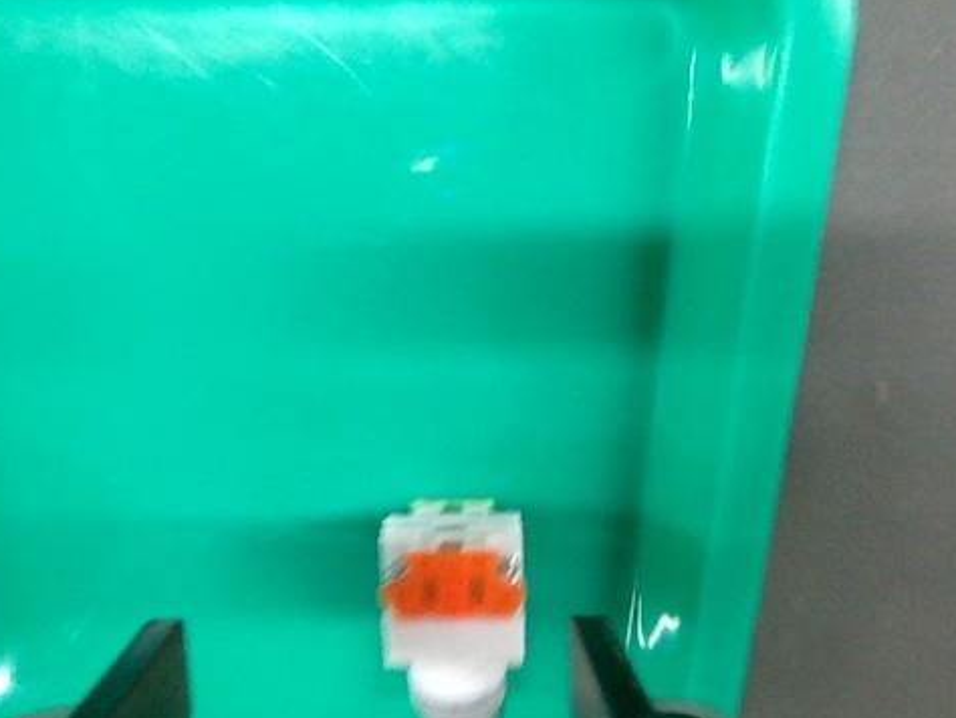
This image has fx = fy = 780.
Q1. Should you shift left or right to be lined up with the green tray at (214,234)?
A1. left

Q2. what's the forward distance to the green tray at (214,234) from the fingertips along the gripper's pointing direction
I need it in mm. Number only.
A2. 39

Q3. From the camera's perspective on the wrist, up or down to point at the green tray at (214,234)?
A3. up

